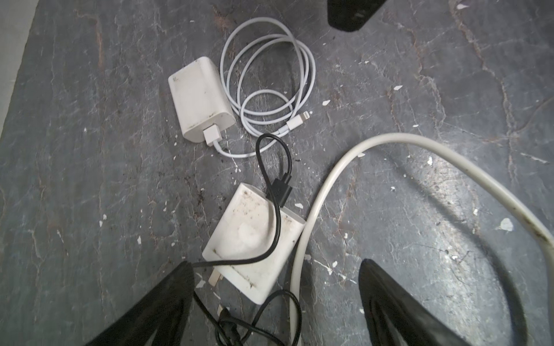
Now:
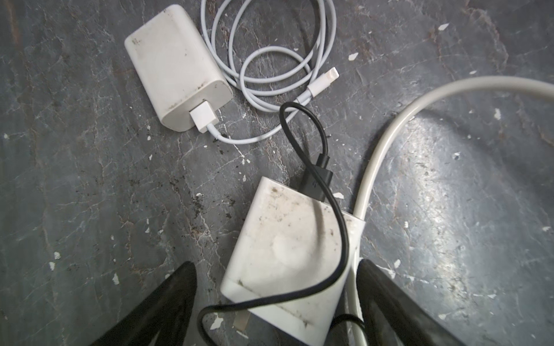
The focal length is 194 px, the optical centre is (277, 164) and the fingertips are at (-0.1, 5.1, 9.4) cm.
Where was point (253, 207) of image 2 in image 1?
[231, 202]
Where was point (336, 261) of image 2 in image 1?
[271, 244]
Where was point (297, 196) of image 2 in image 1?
[259, 199]
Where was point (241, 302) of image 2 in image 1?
[210, 261]
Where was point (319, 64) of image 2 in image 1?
[297, 107]
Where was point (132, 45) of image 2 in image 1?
[172, 82]
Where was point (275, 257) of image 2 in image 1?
[239, 237]
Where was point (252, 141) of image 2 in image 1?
[243, 156]
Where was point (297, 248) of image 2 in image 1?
[254, 234]
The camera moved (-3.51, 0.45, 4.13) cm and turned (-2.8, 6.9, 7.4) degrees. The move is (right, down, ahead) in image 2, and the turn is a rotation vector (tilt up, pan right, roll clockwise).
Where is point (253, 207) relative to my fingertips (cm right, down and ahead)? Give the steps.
In image 1: (231, 202)
Lens distortion: small
Corrected for the turn = (231, 202) rotated by (2.8, -6.9, -7.4) degrees = (211, 201)
Parallax in x = 211 - 253 = -42 px
Pixels from centre = 211 - 277 = -66 px
Depth = (focal length * move right - pixels from centre * move ahead) / parallax = (194 * (-3.51) - (-66) * 4.13) / (-42) = (-680.94 - (-272.58)) / (-42) = -408.36 / (-42) = 9.7 cm
Right of the camera: about -1.2 cm
Down from the camera: about 2.0 cm
Offset = (right, down, depth) - fingertips = (-1.2, 2.0, 9.7) - (-0.1, 5.1, 9.4) = (-1.1, -3.1, 0.3) cm
Between the fingers? no
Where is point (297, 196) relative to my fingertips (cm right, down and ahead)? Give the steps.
In image 1: (259, 199)
Lens distortion: small
Corrected for the turn = (259, 199) rotated by (2.8, -6.9, -7.4) degrees = (239, 193)
Parallax in x = 239 - 297 = -58 px
Pixels from centre = 239 - 277 = -38 px
Depth = (focal length * move right - pixels from centre * move ahead) / parallax = (194 * (-3.51) - (-38) * 4.13) / (-58) = (-680.94 - (-156.94)) / (-58) = -524 / (-58) = 9.0 cm
Right of the camera = (x - centre x) * depth / focal length = (297 - 277) * 9.0 / 194 = 0.9 cm
Down from the camera = (y - centre y) * depth / focal length = (196 - 164) * 9.0 / 194 = 1.5 cm
Offset = (right, down, depth) - fingertips = (0.9, 1.5, 9.0) - (-0.1, 5.1, 9.4) = (1.0, -3.6, -0.4) cm
Between the fingers? no
